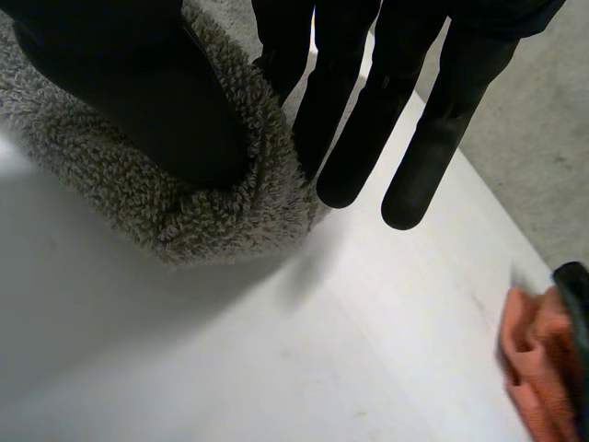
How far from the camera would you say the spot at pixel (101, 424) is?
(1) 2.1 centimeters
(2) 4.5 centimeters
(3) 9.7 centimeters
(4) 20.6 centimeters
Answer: (3) 9.7 centimeters
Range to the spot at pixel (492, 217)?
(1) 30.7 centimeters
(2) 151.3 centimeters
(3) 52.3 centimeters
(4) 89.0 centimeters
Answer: (3) 52.3 centimeters
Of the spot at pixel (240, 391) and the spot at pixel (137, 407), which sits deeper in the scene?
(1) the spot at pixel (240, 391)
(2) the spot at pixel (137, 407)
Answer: (1) the spot at pixel (240, 391)
